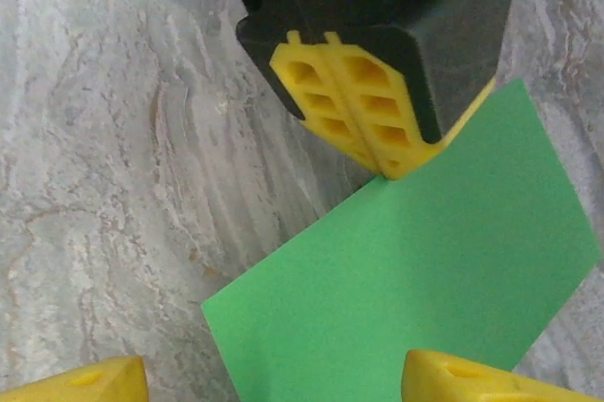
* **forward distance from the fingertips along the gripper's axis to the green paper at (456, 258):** 6.4 cm
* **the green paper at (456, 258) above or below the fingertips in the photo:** Above
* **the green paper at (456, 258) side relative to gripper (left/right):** Right
